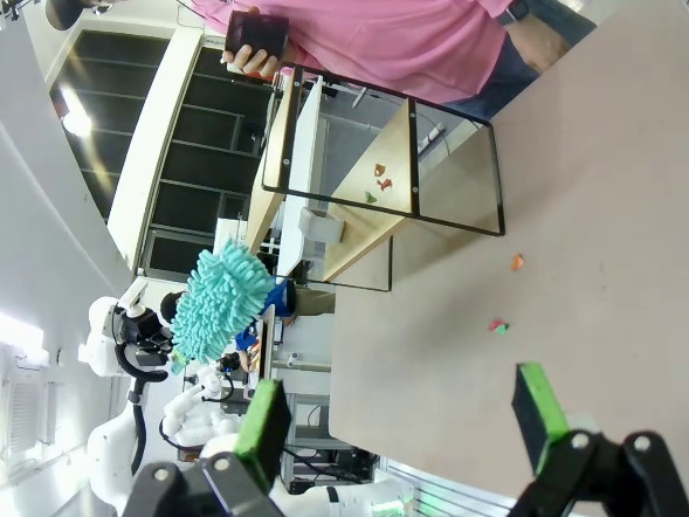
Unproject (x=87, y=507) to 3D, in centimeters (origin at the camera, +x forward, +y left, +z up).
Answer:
(335.7, 271.2, -260.9)

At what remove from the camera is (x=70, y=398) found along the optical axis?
3124mm

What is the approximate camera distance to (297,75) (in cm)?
53.5

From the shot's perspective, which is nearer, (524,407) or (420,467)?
(524,407)

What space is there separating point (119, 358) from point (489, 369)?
655 mm

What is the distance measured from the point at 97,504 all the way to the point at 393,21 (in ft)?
17.284

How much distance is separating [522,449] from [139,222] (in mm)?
5163

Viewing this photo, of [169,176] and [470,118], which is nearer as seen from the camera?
[470,118]

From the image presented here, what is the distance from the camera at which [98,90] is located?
482.0cm

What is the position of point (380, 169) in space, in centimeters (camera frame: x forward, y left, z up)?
(63.4, -5.5, 13.5)

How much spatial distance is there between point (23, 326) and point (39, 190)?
2.967ft

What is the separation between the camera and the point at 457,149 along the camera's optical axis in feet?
2.478

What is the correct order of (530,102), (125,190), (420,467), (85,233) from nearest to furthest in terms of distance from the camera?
(530,102)
(420,467)
(85,233)
(125,190)

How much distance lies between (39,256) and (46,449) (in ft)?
5.142

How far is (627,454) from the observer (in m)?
0.076

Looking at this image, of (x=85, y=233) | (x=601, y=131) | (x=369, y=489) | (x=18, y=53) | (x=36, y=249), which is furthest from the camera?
(x=85, y=233)

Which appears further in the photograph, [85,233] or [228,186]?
[228,186]

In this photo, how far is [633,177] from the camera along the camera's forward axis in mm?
390

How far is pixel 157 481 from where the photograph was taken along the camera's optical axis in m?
0.087

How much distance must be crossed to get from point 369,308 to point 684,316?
788 mm

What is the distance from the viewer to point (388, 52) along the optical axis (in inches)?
26.00

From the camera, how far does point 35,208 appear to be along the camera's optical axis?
86.16 inches

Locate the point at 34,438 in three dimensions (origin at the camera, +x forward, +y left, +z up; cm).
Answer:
(235.3, 229.2, -131.9)
